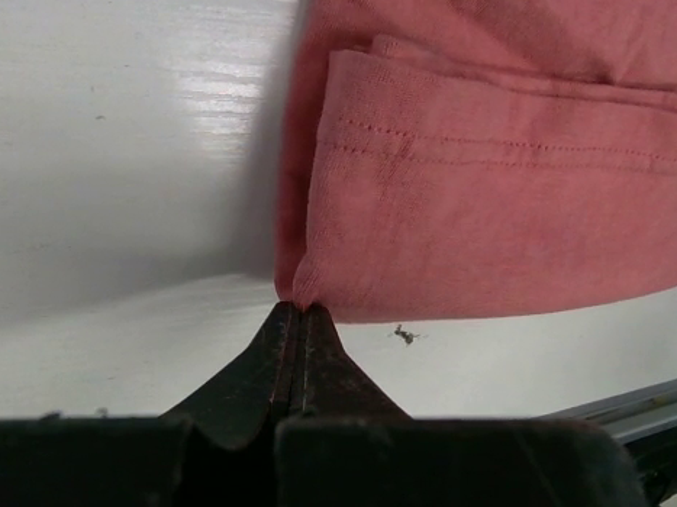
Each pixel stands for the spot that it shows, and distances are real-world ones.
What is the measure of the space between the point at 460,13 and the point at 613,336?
7.51 inches

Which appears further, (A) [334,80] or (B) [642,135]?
(B) [642,135]

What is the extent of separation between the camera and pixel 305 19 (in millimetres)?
133

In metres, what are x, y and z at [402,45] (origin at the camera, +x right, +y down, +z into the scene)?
(0.016, -0.052, 0.141)

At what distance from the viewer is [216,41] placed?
0.418 ft

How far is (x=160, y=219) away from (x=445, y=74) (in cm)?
8.4

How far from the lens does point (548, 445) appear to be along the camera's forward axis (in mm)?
33

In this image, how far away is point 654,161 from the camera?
19.8 cm

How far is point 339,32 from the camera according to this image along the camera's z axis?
0.135 metres

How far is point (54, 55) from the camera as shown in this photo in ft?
0.378

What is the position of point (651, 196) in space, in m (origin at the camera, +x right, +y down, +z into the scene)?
(0.113, -0.021, 0.206)

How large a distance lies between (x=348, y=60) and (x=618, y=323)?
0.201 metres

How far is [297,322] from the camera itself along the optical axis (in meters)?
0.126

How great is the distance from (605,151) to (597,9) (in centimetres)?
4.6

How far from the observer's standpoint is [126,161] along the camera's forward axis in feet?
0.437

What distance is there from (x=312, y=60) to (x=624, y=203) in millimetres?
129

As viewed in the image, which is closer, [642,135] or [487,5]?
[487,5]

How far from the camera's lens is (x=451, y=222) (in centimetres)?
17.0

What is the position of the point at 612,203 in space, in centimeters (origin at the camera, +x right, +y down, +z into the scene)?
(9.5, -1.7, 19.9)

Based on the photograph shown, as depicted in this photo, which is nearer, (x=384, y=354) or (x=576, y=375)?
(x=384, y=354)

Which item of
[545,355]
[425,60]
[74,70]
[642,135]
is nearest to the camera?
[74,70]

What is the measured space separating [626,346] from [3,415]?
270 millimetres

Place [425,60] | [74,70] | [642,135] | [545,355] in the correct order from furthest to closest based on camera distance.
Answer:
[545,355] → [642,135] → [425,60] → [74,70]
